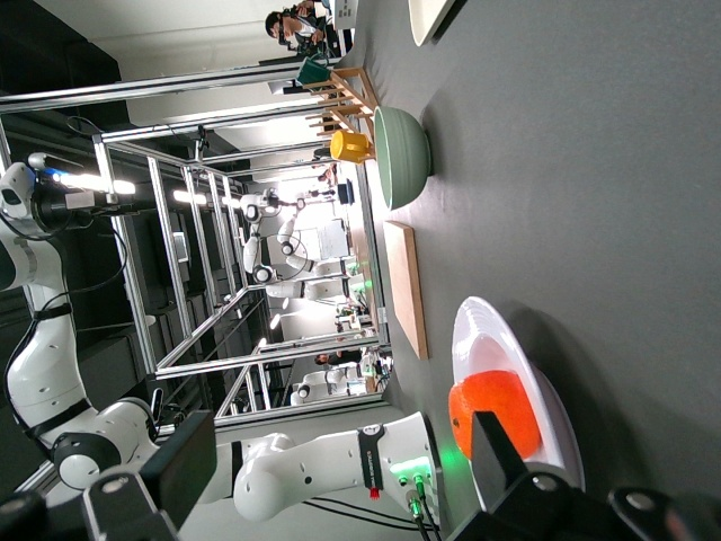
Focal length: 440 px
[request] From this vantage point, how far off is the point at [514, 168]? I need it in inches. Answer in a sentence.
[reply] From the viewpoint of this photo, the point at [514, 168] is 11.9 in away.
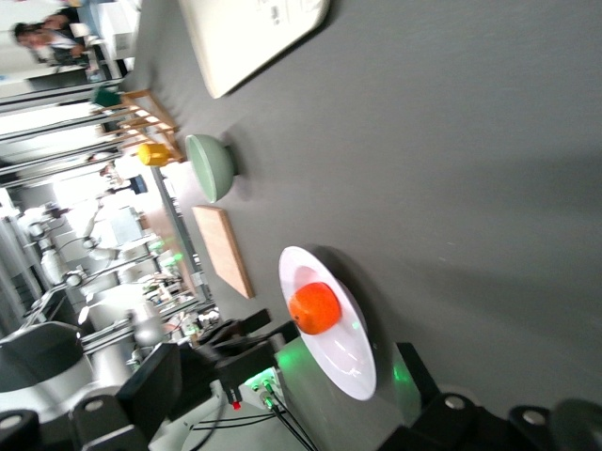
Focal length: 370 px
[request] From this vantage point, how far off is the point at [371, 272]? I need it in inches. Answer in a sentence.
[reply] From the viewpoint of this photo, the point at [371, 272] is 15.7 in away.
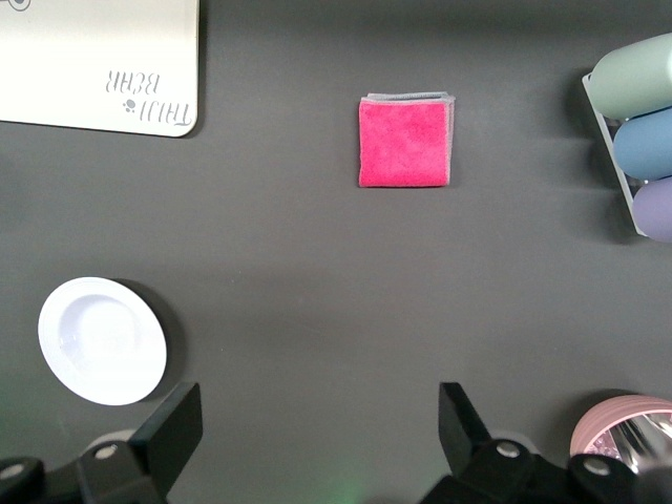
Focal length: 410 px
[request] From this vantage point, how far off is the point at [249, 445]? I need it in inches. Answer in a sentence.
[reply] From the viewpoint of this photo, the point at [249, 445] is 27.0 in away.
